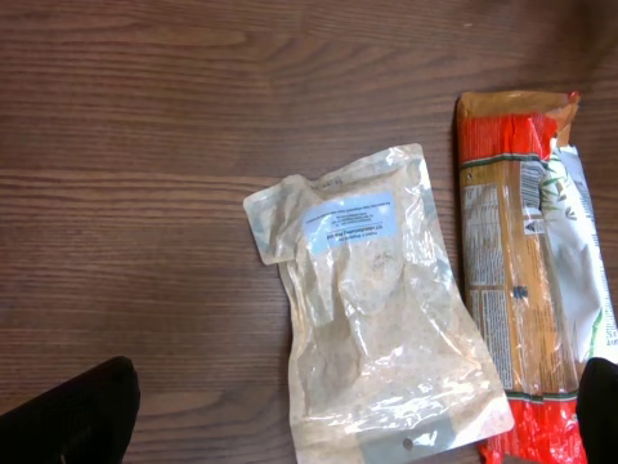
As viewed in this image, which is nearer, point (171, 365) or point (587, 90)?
point (171, 365)

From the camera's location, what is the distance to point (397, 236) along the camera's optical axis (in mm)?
320

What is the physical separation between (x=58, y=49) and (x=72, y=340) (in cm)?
21.9

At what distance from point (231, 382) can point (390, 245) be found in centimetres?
15.7

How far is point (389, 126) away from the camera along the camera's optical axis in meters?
0.355

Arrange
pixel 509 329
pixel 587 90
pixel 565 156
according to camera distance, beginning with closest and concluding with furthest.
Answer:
1. pixel 509 329
2. pixel 565 156
3. pixel 587 90

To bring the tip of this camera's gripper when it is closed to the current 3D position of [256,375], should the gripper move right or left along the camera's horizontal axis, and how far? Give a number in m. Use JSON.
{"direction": "left", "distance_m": 0.047}

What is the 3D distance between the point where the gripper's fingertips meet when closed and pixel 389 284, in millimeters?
224

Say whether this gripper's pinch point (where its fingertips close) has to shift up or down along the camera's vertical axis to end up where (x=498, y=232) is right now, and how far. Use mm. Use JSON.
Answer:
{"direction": "up", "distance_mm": 33}

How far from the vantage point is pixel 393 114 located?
0.356 metres

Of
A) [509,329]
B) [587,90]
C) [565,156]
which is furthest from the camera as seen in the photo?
[587,90]

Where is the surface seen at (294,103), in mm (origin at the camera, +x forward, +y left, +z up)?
(349, 11, 106)

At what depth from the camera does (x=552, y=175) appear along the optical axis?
0.314 meters

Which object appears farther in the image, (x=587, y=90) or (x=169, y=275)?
(x=587, y=90)

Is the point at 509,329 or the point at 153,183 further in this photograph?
the point at 153,183

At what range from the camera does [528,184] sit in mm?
295

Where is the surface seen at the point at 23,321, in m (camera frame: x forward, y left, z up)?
(0.310, 0.198, -0.063)

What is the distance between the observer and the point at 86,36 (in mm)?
341

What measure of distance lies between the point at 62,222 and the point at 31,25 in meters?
0.154

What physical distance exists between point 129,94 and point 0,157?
0.100 meters

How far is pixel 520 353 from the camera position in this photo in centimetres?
29.5

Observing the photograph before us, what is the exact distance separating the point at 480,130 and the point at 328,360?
214mm

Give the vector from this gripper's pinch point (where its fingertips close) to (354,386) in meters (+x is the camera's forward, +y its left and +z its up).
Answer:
(0.196, -0.024, -0.074)

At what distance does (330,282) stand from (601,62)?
0.352m

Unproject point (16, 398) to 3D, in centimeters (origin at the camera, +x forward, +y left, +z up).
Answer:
(30.4, 19.8, -11.4)

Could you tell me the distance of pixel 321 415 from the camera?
11.60 inches

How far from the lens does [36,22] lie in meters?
0.339
